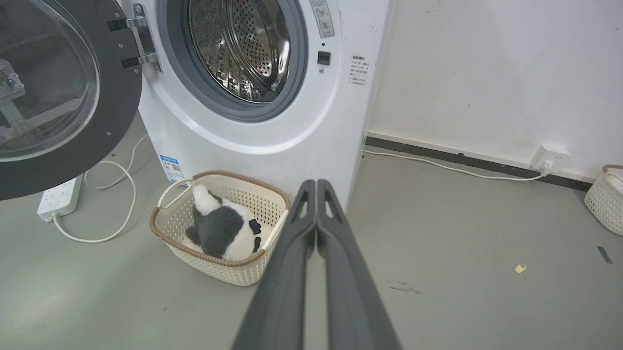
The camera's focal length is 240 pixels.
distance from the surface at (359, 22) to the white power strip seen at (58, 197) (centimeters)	102
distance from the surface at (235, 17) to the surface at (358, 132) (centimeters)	54
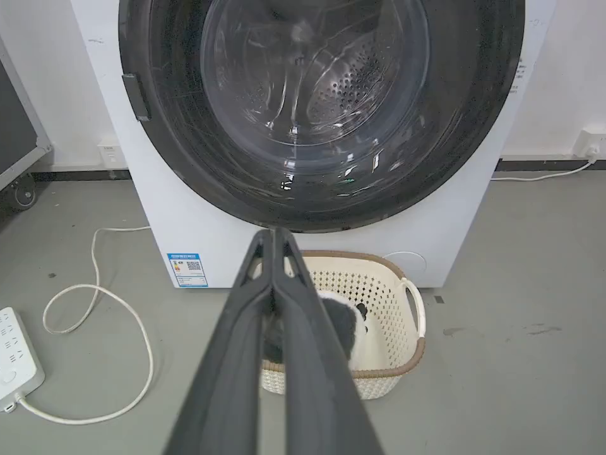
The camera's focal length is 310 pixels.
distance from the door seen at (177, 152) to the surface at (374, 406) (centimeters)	53
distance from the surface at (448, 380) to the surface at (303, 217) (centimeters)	40
